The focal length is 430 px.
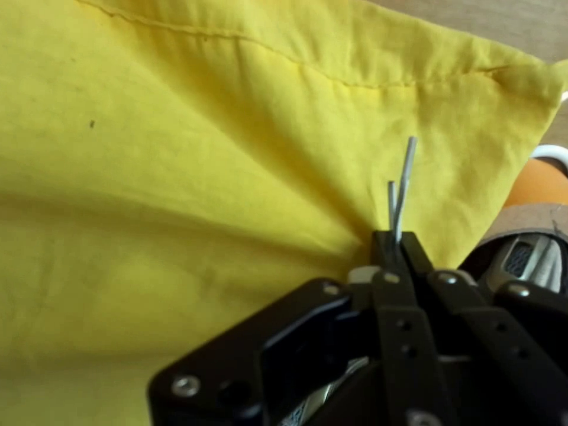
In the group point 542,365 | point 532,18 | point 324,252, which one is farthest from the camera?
point 532,18

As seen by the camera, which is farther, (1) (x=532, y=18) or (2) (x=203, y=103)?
(1) (x=532, y=18)

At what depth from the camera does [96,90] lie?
0.18 m

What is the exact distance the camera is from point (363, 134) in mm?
188

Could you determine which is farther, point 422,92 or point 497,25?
point 497,25

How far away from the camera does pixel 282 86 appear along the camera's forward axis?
182mm

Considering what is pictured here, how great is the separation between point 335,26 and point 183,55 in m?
0.07

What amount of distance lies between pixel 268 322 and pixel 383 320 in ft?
0.09

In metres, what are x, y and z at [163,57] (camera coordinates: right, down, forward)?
(-0.050, -0.065, 0.187)

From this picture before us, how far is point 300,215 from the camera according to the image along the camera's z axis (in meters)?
0.18

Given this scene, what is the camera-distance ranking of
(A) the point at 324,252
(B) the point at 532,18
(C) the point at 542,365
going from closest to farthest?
(C) the point at 542,365 < (A) the point at 324,252 < (B) the point at 532,18

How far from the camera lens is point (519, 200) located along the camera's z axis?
8.57 inches

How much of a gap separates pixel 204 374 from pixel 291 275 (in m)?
0.10

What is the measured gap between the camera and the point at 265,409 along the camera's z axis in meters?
0.09

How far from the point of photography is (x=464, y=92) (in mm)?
190

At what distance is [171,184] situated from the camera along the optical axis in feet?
0.59

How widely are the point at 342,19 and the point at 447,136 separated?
0.230 ft

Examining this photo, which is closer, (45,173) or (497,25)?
(45,173)

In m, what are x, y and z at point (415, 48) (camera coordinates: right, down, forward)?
(0.059, -0.075, 0.193)

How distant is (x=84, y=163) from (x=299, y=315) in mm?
119

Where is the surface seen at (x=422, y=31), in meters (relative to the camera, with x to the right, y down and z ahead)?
(0.062, -0.082, 0.191)

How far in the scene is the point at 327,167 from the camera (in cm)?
17.9
